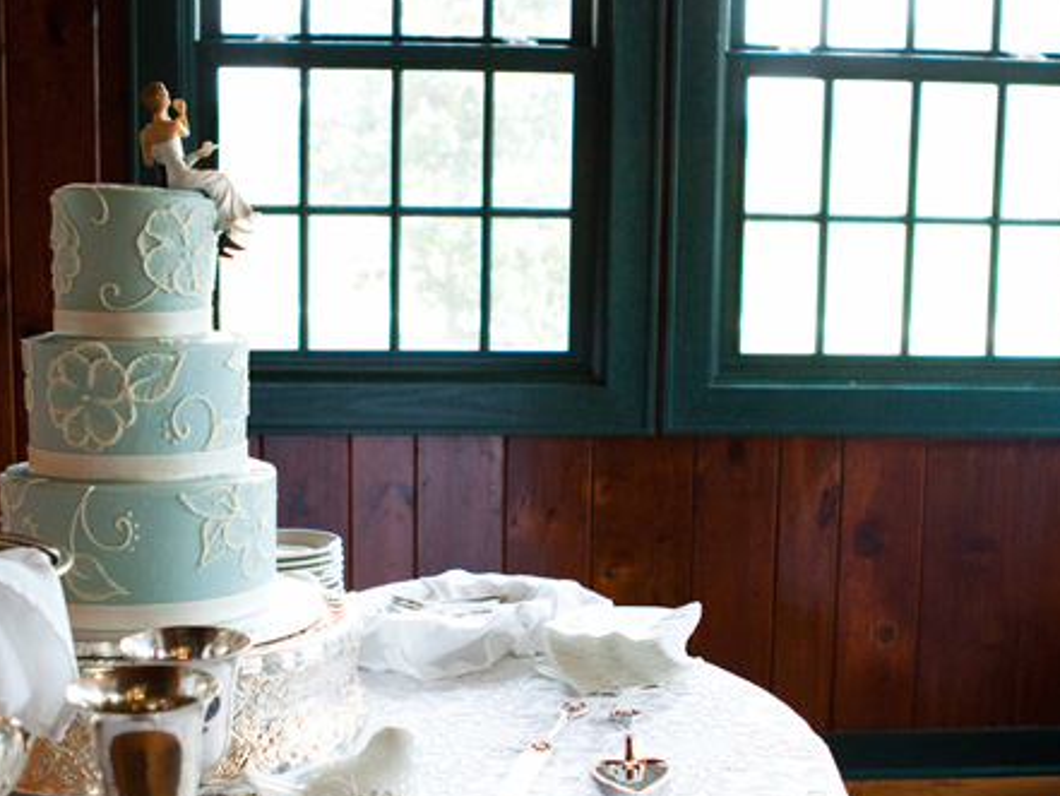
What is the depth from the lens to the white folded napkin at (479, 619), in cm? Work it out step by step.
Edges: (358, 655), (608, 601)
Actual size across the line of sight: about 27.0 cm
Apparent size = sqrt((608 - 358)^2 + (655 - 601)^2) = 256 px
Focal length: about 1520 px
Depth = focal length * actual size / apparent size = 1520 * 27.0 / 256 = 160.3 cm
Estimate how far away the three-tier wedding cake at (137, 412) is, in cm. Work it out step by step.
Edges: (137, 185), (137, 630)
Actual size across the line of sight: about 37.5 cm
Apparent size = 630 - 185 = 445 px
Depth = focal length * actual size / apparent size = 1520 * 37.5 / 445 = 128.1 cm
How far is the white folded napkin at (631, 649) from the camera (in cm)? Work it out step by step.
Edges: (541, 634), (696, 629)
Actual size across the line of sight: about 15.6 cm
Apparent size = sqrt((696 - 541)^2 + (634 - 629)^2) = 155 px
Depth = focal length * actual size / apparent size = 1520 * 15.6 / 155 = 153.0 cm
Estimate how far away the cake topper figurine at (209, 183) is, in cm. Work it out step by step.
Edges: (142, 90), (249, 234)
Actual size across the line of sight: about 16.0 cm
Apparent size = sqrt((249 - 142)^2 + (234 - 90)^2) = 179 px
Depth = focal length * actual size / apparent size = 1520 * 16.0 / 179 = 135.9 cm
